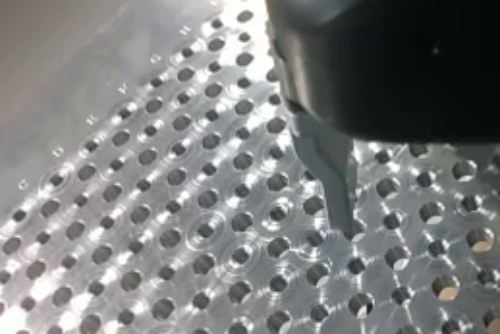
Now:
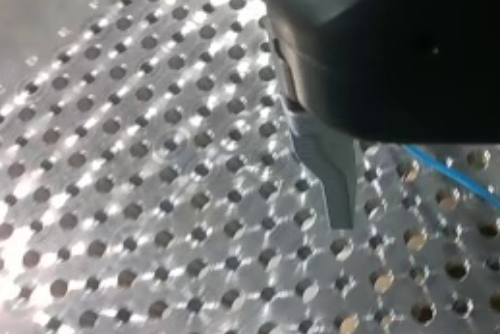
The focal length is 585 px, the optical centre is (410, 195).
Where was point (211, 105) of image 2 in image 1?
[249, 182]
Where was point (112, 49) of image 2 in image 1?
[144, 131]
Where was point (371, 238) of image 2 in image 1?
[443, 325]
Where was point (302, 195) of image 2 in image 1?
[356, 278]
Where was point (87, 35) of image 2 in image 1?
[118, 120]
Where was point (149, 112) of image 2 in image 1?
[182, 196]
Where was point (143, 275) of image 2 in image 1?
out of view
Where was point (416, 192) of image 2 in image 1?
[493, 264]
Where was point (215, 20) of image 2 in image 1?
[252, 92]
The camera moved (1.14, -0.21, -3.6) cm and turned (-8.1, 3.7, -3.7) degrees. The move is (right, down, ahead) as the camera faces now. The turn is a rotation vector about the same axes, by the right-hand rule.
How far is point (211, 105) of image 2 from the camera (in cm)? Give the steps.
Match in image 1: (249, 182)
Lens distortion: small
Without the rotation = (249, 182) rotated by (8.1, -3.7, 3.7) degrees = (209, 85)
Shift in y = 85 - 105 = -20 px
Pixels from centre = 85 - 195 = -110 px
Depth = (focal length × move down - pixels from centre × move ahead) / shift = (585 × (-0.21) - (-110) × (-3.6)) / (-20) = (-122.85 - 396) / (-20) = -518.85 / (-20) = 25.9 cm
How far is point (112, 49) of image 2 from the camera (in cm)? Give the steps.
Match in image 1: (144, 131)
Lens distortion: small
Without the rotation = (144, 131) rotated by (8.1, -3.7, 3.7) degrees = (96, 22)
Shift in y = 22 - 49 = -27 px
Pixels from centre = 22 - 195 = -173 px
Depth = (focal length × move down - pixels from centre × move ahead) / shift = (585 × (-0.21) - (-173) × (-3.6)) / (-27) = (-122.85 - 622.8) / (-27) = -745.65 / (-27) = 27.6 cm
